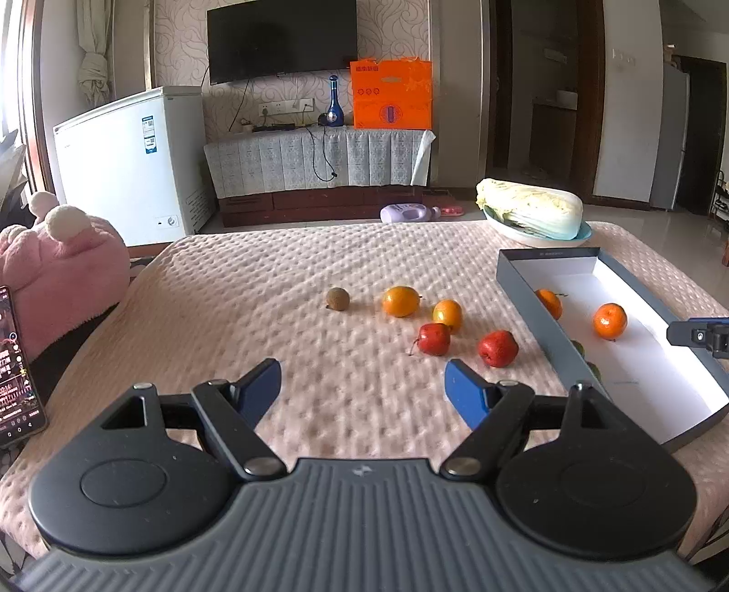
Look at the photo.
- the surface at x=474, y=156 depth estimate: 7 ft
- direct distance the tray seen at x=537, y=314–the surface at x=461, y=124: 7 ft
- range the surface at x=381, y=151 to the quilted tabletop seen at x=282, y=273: 5 ft
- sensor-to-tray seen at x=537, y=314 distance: 1 ft
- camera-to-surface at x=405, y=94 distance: 5 ft
